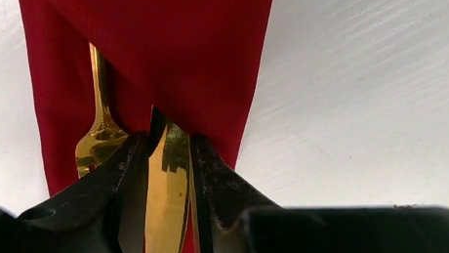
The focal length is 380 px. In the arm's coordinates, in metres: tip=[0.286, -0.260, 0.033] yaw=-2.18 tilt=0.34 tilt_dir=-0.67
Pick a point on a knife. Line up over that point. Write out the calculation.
Knife: pixel (167, 217)
Where the gripper would land: (169, 137)
Error right in the picture ≈ -0.002 m
Error up in the picture ≈ -0.038 m
Picture right, in the arm's axes = (cos(yaw), sin(yaw)) = (cos(-2.18), sin(-2.18)) = (-0.572, -0.820)
Picture up, in the arm's axes = (-sin(yaw), cos(yaw)) = (0.820, -0.572)
Move = error right × picture right + error up × picture up = -0.002 × (-0.572, -0.820) + (-0.038) × (0.820, -0.572) = (-0.030, 0.023) m
Goal = tip + move = (0.286, -0.260) + (-0.030, 0.023) = (0.256, -0.237) m
Distance to move = √((-0.030)² + 0.023²) = 0.038 m
Lined up before the move (within 0.02 m)? 0.038 ≥ 0.02, so no
